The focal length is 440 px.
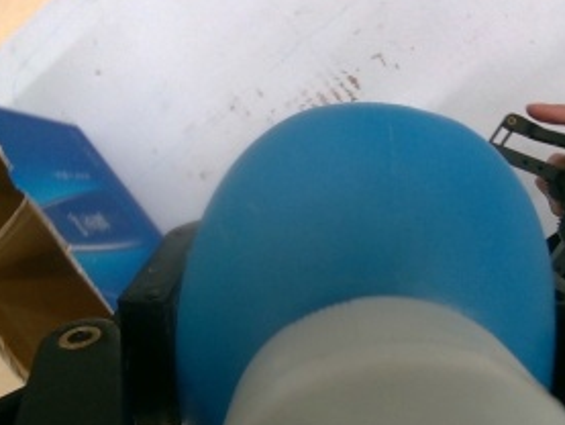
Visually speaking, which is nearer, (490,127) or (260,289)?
(260,289)

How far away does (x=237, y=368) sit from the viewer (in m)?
0.067

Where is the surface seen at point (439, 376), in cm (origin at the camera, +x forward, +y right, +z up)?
(4.8, 1.7, -1.8)

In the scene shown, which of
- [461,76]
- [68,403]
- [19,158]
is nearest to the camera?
[68,403]

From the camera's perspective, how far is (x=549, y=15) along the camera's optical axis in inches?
17.33

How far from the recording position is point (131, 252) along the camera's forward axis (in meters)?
0.395

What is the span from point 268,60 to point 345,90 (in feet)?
0.285

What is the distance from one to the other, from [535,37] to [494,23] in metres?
0.043

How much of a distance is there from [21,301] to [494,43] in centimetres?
50.6

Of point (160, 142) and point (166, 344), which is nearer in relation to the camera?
point (166, 344)

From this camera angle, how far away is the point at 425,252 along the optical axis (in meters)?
0.066

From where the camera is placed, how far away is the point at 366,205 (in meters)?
0.067

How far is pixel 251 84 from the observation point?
470 millimetres

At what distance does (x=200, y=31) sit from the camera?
1.538ft

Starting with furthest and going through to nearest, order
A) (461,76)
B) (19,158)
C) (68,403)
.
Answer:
(461,76) → (19,158) → (68,403)

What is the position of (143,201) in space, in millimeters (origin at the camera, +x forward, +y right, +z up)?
(490, -153, 12)

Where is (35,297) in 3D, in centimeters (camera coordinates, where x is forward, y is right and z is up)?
(39.4, -22.0, -7.6)

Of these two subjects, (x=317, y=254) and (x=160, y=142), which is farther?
(x=160, y=142)

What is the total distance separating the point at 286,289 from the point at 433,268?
0.022 meters

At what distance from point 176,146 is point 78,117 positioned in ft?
0.368

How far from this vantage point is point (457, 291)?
0.065 m

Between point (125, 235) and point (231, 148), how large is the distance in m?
0.145

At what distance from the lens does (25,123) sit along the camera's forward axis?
14.90 inches
